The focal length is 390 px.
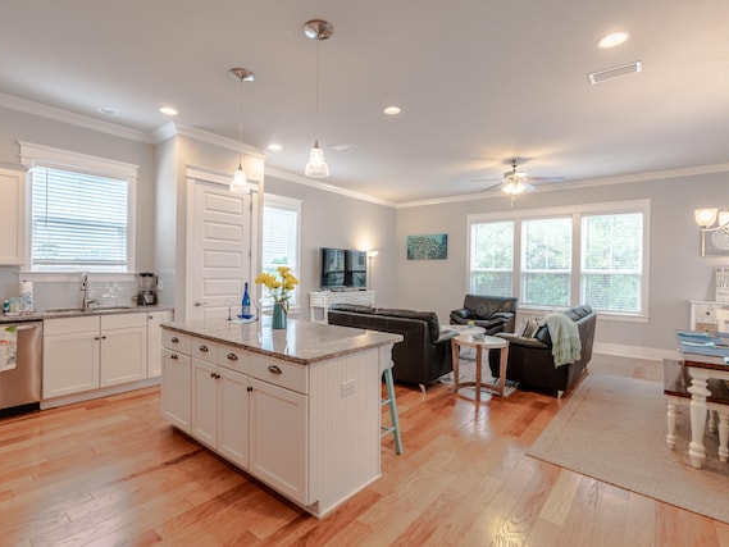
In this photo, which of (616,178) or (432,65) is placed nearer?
(432,65)

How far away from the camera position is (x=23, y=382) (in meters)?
3.41

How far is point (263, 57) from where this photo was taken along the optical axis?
2.87 m

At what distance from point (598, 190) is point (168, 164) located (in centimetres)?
638

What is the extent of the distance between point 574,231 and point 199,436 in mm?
6377

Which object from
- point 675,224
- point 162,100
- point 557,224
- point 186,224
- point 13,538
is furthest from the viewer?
point 557,224

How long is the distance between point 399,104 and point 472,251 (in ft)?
15.2

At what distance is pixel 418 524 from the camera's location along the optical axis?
6.80 ft

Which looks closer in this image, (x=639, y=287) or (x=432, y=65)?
(x=432, y=65)

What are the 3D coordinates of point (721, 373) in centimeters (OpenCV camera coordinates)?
(229, 64, 253)

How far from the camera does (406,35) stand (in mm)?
2588

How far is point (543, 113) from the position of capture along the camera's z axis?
381 cm

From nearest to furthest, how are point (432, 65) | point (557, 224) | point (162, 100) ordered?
point (432, 65), point (162, 100), point (557, 224)

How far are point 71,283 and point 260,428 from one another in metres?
3.15

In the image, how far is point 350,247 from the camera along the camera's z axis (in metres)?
7.59

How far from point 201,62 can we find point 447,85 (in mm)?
1968

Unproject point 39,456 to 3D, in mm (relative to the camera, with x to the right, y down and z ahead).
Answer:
(-2292, 1290, 2694)

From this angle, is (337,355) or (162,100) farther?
(162,100)

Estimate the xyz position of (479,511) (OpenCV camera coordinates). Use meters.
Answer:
(0.64, 1.33, 2.19)

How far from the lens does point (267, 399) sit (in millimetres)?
2205

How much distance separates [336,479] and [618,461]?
80.5 inches

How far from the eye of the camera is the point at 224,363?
2.49m

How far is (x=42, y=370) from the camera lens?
3.49 m
